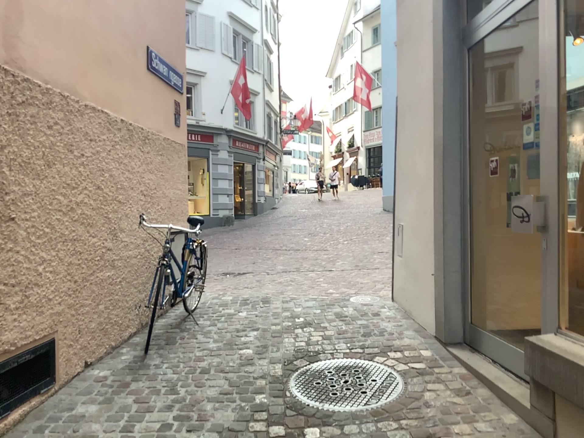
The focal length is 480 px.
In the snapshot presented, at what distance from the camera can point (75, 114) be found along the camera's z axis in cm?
317

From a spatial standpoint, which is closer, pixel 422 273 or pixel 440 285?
pixel 440 285

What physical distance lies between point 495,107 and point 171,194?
3094mm

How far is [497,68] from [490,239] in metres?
1.27

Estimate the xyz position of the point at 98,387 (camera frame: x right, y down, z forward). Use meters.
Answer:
(-1.16, 1.03, 2.96)

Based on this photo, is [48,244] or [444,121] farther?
[444,121]

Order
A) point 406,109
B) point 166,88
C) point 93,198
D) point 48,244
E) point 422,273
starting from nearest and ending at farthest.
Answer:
1. point 48,244
2. point 93,198
3. point 422,273
4. point 406,109
5. point 166,88

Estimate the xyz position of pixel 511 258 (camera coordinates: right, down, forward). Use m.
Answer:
(1.68, 0.29, 3.62)

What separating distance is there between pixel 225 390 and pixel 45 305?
1.18 m

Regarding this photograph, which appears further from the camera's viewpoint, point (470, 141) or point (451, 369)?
point (470, 141)

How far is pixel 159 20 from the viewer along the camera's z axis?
15.1ft

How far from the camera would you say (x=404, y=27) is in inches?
174

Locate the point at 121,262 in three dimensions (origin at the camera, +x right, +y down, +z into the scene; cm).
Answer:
(-130, 34, 379)

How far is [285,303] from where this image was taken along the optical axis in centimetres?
485

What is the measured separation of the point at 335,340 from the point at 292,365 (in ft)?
1.87

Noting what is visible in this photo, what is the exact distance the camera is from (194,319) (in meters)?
4.45

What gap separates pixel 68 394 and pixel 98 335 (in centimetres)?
61

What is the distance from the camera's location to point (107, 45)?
360 centimetres

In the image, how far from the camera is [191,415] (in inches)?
104

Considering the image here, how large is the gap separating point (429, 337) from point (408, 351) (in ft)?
1.08

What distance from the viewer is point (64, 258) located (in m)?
3.02

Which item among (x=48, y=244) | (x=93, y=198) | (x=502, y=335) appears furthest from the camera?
(x=93, y=198)

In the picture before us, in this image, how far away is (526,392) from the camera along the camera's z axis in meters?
2.56
